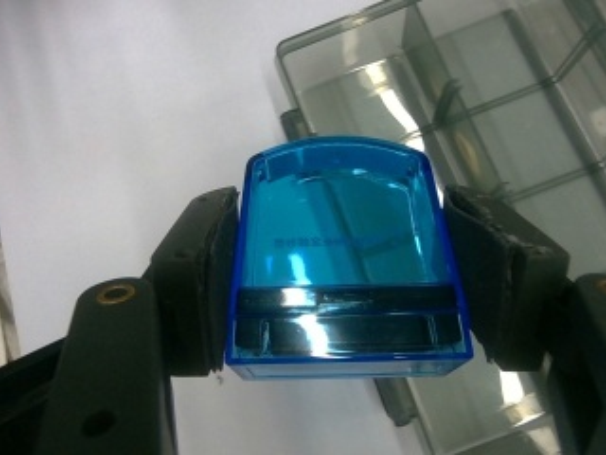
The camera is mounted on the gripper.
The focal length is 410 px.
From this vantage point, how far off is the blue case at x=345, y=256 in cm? 8.8 centimetres.
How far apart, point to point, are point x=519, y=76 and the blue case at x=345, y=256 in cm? 17.7 centimetres.
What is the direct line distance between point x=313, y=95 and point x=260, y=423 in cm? 16.8 centimetres.
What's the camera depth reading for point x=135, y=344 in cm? 6.0 centimetres.
